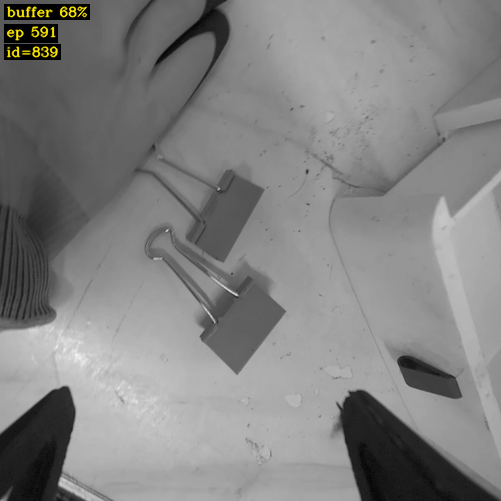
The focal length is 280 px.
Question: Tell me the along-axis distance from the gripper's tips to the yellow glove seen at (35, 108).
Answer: 79 mm

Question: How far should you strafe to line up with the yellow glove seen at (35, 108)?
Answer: Left: 81 mm

